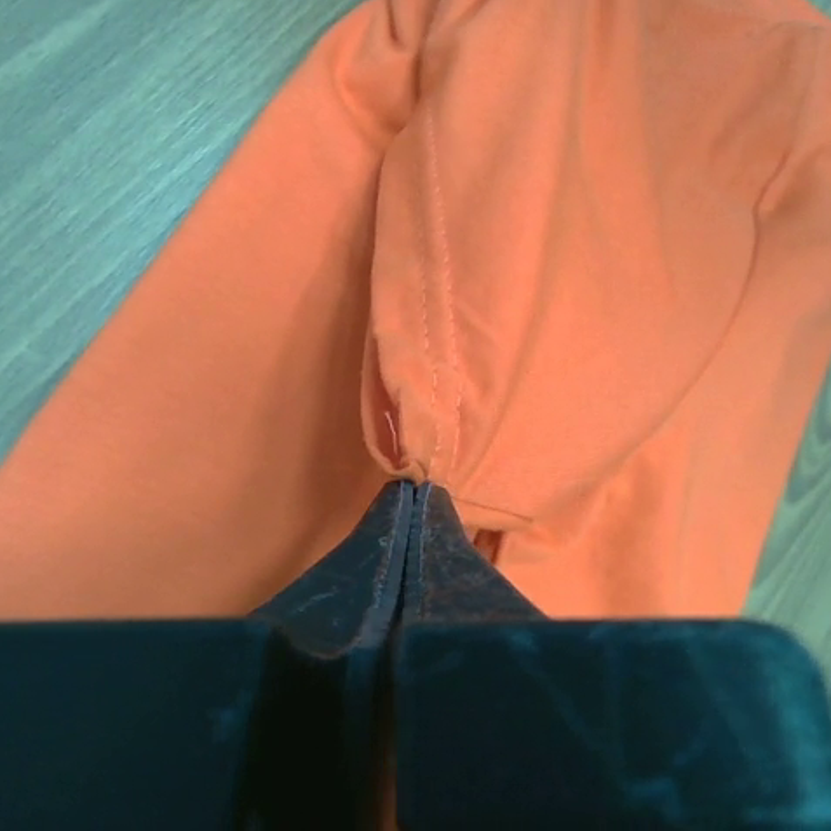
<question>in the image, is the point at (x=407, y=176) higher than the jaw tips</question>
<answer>yes</answer>
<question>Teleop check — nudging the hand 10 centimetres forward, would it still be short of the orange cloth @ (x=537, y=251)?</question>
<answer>no</answer>
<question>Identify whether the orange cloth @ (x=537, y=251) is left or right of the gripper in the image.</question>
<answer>right</answer>
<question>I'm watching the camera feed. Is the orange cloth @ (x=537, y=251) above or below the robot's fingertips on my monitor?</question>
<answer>above</answer>
